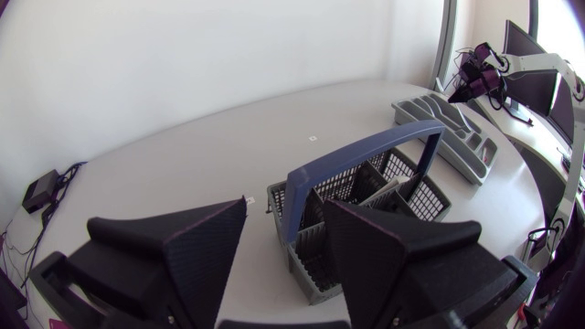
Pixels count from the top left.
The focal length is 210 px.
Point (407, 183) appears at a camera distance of 26.0 centimetres.
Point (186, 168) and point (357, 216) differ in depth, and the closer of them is point (357, 216).
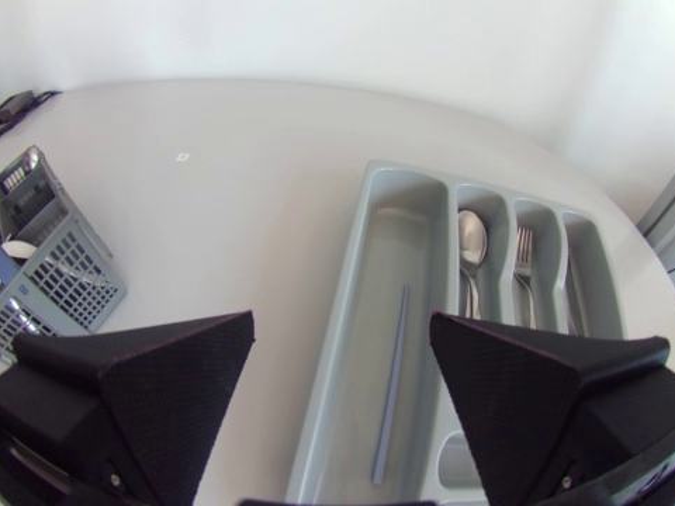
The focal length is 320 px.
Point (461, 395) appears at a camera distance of 8.1 centimetres.
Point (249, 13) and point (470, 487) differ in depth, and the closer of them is point (470, 487).
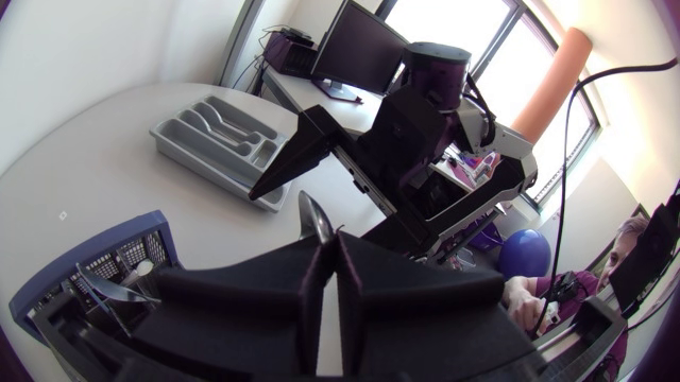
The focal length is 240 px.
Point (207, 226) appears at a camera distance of 41.3 centimetres.
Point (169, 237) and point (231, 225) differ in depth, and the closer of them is point (169, 237).
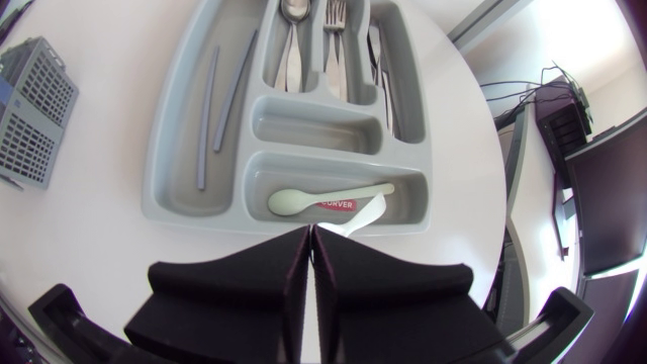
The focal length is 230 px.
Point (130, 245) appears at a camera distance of 16.6 centimetres.
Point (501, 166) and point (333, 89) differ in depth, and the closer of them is point (333, 89).
